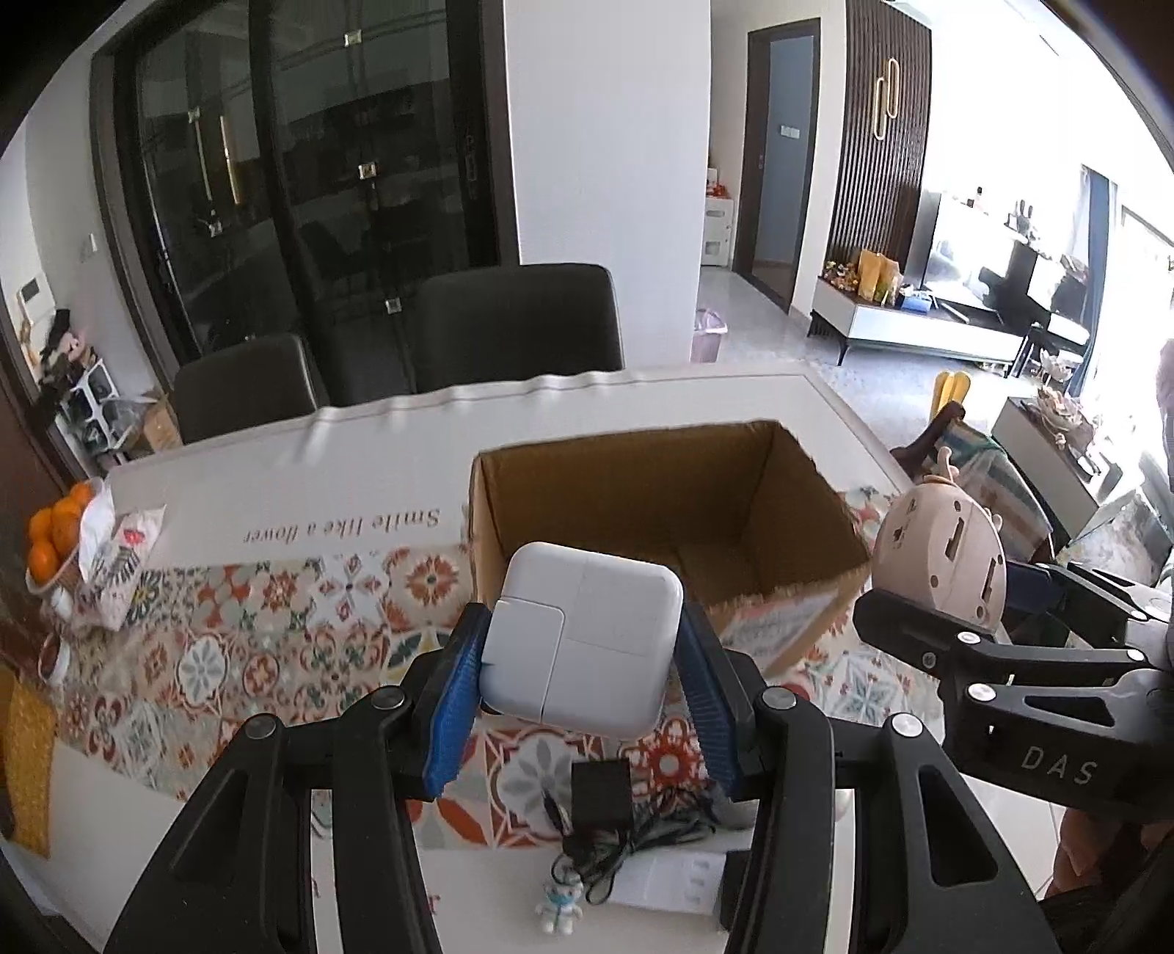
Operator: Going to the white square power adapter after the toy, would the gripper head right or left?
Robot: left
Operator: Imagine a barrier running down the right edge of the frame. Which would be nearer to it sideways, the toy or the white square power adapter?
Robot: the toy
